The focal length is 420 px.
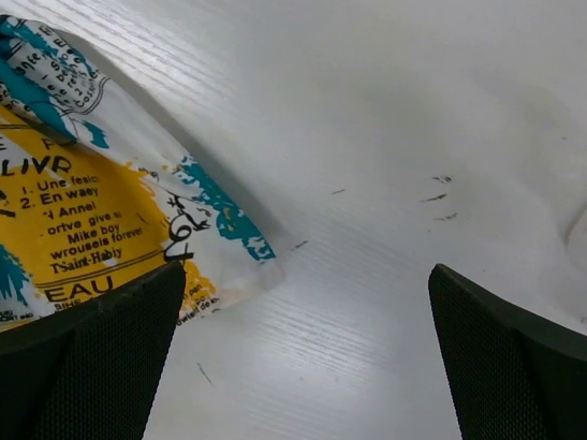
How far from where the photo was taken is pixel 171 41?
0.203 m

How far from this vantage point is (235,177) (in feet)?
0.730

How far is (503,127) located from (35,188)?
229 millimetres

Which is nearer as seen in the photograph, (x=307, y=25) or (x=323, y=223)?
(x=307, y=25)

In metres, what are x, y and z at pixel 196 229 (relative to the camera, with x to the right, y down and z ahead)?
(-0.047, 0.004, 0.208)

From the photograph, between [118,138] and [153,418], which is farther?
[153,418]

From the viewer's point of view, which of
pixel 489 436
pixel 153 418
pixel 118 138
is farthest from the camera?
pixel 153 418

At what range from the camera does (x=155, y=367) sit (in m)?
0.128

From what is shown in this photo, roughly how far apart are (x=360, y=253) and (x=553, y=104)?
0.447 ft

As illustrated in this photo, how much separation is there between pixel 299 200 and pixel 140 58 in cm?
10.4

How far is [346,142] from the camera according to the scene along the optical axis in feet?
0.726

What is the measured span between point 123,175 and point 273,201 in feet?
0.242

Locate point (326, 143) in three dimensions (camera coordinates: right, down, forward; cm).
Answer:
(1.8, -4.0, 22.1)

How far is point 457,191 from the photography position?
0.764ft

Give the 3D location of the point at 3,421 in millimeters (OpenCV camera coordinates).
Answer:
(-46, 32, 69)

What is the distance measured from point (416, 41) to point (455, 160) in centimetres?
6.7

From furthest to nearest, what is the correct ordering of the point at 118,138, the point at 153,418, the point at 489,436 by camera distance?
1. the point at 153,418
2. the point at 118,138
3. the point at 489,436

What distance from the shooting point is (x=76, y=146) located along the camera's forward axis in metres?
0.188

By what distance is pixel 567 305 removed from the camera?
0.259 metres

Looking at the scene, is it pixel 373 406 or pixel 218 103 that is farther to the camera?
pixel 373 406

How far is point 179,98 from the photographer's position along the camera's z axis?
0.210 meters

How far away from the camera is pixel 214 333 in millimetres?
246

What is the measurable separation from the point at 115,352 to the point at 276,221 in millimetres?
135
